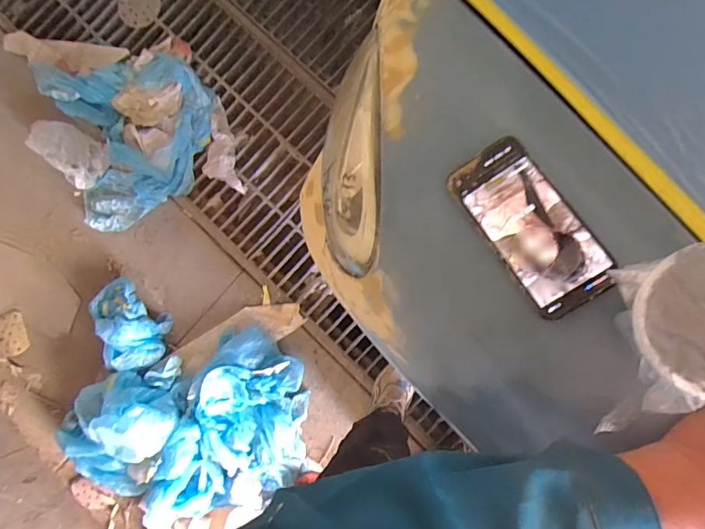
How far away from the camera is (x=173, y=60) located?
140.2cm

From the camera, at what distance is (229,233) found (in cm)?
140.2

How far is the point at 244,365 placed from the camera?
1.308 metres

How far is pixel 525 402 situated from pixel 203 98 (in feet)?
4.474

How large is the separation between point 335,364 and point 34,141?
114.1cm

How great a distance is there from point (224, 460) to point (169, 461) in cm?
14.9

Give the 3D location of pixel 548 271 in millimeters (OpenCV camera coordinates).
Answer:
(171, 6, 388)

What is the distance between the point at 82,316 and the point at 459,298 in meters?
1.465

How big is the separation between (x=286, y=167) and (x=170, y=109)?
1.339 feet

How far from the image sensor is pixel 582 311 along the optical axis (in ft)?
1.239

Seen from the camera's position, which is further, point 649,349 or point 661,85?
point 661,85

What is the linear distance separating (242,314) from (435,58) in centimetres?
106.9

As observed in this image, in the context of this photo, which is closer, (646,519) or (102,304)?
(646,519)

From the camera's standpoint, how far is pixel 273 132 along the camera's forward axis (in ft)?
4.657

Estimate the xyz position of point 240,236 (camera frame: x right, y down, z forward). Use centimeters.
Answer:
(-35.5, -8.8, 141.0)

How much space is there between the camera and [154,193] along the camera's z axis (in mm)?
1411

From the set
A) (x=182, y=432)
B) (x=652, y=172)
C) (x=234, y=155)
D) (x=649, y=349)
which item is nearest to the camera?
(x=649, y=349)

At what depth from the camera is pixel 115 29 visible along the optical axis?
1.472 m

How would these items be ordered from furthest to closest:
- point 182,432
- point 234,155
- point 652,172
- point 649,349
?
point 234,155 > point 182,432 > point 652,172 > point 649,349

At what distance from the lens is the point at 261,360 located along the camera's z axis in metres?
1.332

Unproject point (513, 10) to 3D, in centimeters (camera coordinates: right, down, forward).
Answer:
(15.9, -25.0, 44.1)

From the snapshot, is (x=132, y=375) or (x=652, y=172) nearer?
(x=652, y=172)

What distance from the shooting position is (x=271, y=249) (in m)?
1.426
